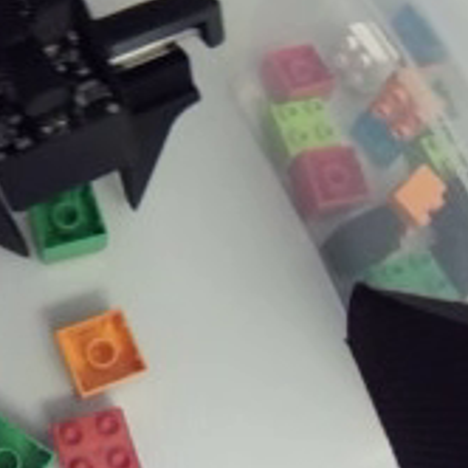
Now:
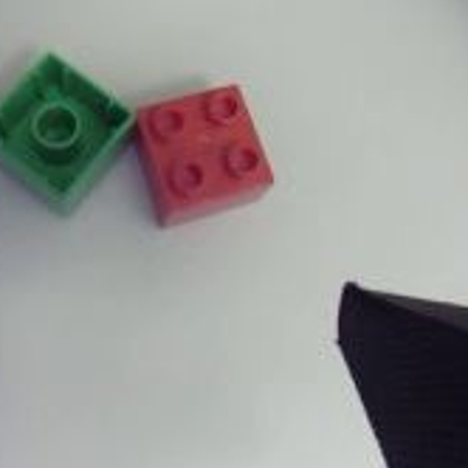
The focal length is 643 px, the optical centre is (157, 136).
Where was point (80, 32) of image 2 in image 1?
[16, 376]
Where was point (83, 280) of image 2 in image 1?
out of view
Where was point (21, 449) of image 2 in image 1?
out of view
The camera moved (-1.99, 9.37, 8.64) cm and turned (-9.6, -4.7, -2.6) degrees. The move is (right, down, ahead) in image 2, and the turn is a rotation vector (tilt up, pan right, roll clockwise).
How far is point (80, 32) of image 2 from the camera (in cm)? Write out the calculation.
Match in image 1: (16, 376)
Lens distortion: too large to triangulate
Depth: about 20.7 cm
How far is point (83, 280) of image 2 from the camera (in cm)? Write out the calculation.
Match in image 1: out of view, so can't triangulate
Depth: about 17.9 cm
